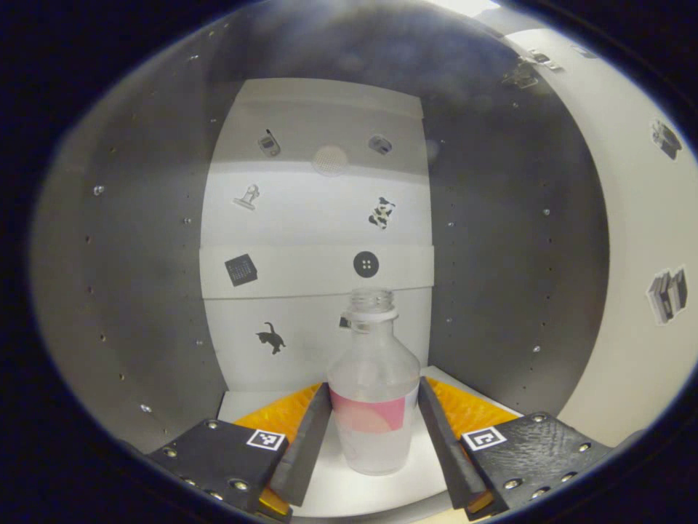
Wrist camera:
Checking pixel 310,177 against pixel 499,338, the one with less depth is pixel 499,338.
The camera is separated from the white back panel located at 317,218 by 33.7 cm.
The distance between the camera and pixel 265,148 comes out to 31.4 cm.
Comparing pixel 459,158 and pixel 388,324, the smaller distance from the camera belongs to pixel 388,324.
The straight-line distance between pixel 310,177 and the white back panel located at 317,218 is 7.5 cm.
Going straight from pixel 459,158 to pixel 305,300 covers 34.2 cm.
The estimated depth of pixel 305,300 from the camera is 33.3 cm.
